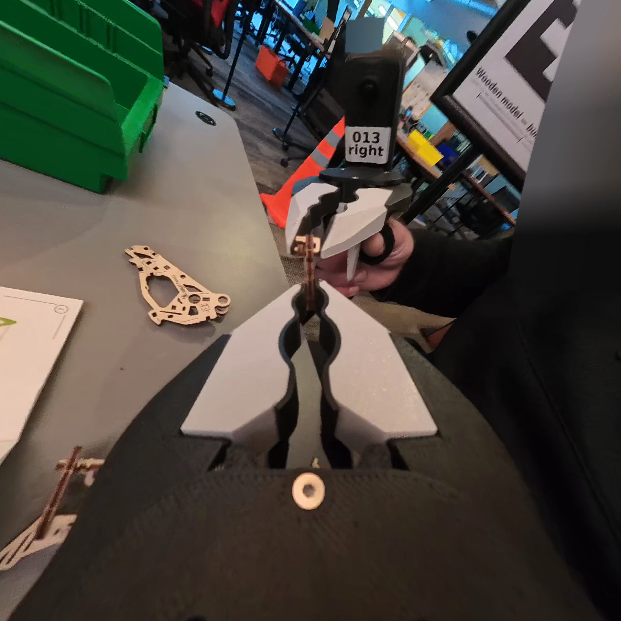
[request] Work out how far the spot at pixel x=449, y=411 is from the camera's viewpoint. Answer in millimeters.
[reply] The camera is 68 mm from the spot at pixel x=449, y=411.
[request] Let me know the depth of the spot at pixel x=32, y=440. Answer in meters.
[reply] Its depth is about 0.134 m.
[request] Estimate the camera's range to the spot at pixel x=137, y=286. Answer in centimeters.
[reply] Around 21.3 cm.
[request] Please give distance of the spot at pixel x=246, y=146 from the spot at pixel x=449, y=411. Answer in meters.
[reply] It's about 2.581 m.
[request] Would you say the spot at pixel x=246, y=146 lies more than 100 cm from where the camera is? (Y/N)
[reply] Y
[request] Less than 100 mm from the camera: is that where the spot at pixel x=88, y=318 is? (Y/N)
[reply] N
